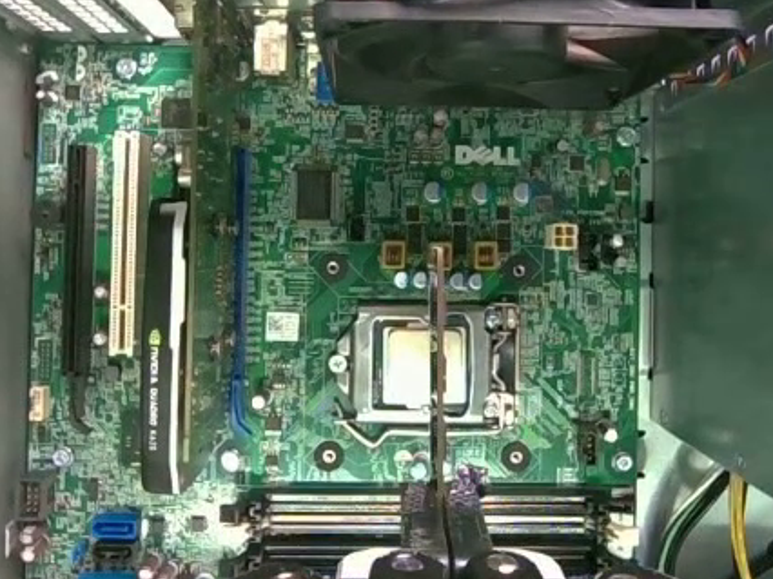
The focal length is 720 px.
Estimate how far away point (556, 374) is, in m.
0.29
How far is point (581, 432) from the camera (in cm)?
29.1
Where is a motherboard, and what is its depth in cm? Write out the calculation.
Position in the image: (238, 229)
Edge pixels: (32, 328), (636, 337)
Size in the image = √((636 - 32)² + (337 - 328)²) = 604 px
Real size ≈ 24.3 cm
Distance from the camera = focal length × real size / size in the image = 720 × 24.3 / 604 = 29.0 cm
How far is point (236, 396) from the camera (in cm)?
27.4
